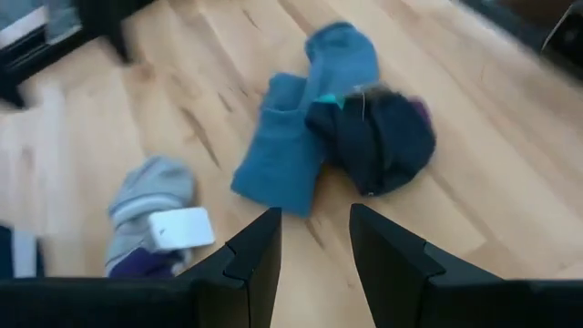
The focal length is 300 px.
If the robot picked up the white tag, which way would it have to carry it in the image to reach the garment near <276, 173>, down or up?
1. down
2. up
2. up
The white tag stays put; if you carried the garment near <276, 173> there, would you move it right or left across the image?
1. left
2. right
1. left
